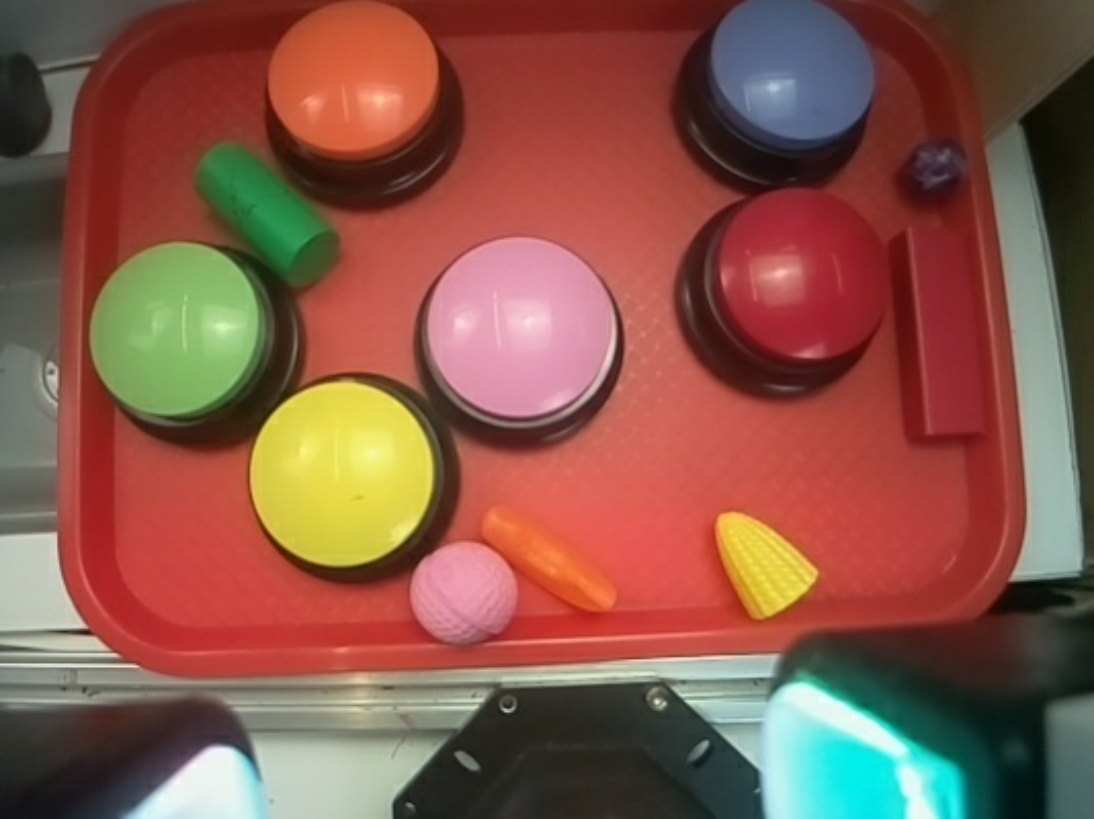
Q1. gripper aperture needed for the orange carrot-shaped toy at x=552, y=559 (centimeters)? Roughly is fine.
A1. Looks like 2 cm.

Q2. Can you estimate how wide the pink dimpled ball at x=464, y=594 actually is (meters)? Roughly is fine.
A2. Roughly 0.04 m.

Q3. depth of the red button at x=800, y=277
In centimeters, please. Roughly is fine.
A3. Depth: 26 cm.

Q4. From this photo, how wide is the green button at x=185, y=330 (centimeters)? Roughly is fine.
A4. I'd estimate 7 cm.

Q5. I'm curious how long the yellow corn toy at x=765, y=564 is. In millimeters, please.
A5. My estimate is 44 mm.

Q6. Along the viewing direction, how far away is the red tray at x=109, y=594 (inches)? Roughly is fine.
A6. That's 11 in.

